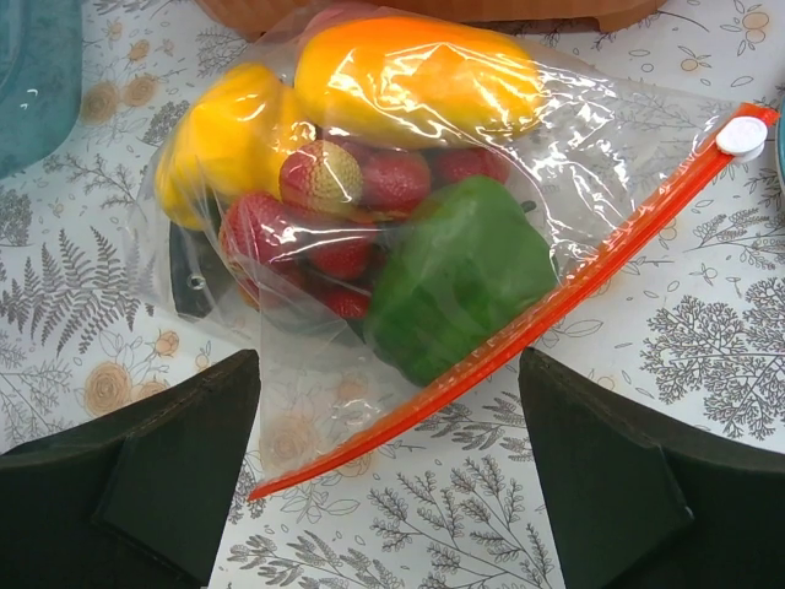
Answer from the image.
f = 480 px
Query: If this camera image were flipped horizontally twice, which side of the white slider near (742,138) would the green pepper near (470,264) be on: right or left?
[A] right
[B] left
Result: B
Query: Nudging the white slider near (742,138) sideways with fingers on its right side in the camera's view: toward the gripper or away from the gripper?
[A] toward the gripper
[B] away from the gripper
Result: A
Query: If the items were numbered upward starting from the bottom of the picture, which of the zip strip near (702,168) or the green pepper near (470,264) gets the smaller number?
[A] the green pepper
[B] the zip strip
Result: A
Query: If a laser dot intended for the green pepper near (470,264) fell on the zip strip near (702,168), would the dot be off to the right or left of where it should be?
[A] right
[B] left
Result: A
